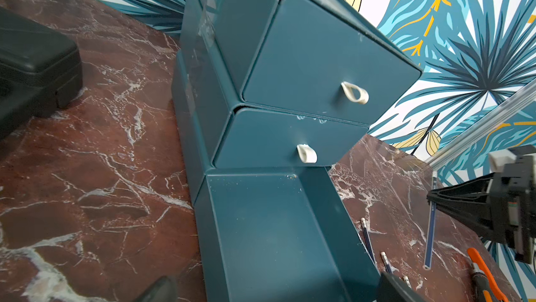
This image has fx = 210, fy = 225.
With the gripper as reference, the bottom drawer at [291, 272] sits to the right.
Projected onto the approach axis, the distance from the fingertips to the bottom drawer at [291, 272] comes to 11cm.
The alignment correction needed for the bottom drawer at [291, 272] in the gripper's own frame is 2cm right and 14cm down.
